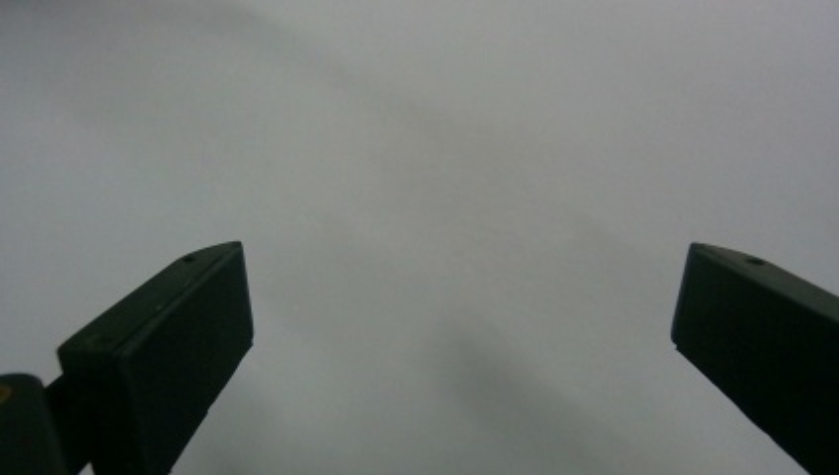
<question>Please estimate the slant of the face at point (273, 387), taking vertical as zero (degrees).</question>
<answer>90</answer>
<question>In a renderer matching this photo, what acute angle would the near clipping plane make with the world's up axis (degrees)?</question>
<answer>63</answer>
